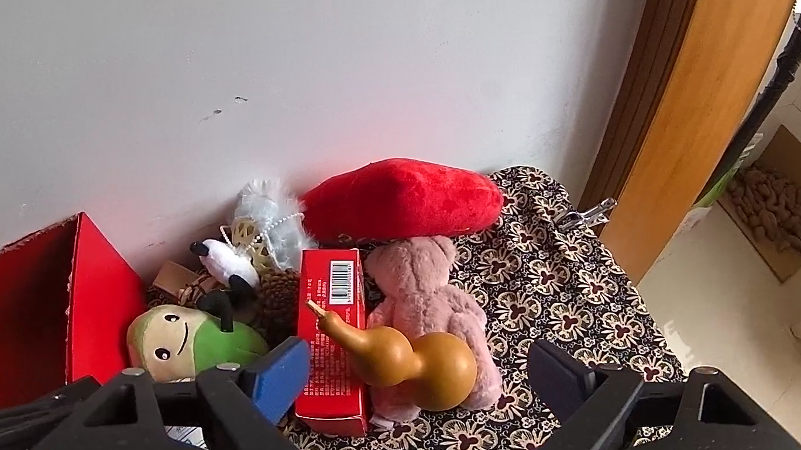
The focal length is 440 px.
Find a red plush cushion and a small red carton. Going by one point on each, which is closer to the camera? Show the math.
Red plush cushion: at (406, 203), depth ≈ 34.6 cm
Small red carton: at (332, 379), depth ≈ 28.2 cm
Compare the depths: 28.2 < 34.6
Closer: small red carton
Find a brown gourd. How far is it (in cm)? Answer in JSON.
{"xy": [411, 355], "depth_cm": 28.0}
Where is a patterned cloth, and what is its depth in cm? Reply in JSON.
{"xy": [557, 301], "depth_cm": 41.0}
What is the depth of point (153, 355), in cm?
29.9
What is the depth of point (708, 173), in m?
0.683
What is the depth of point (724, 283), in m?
1.151
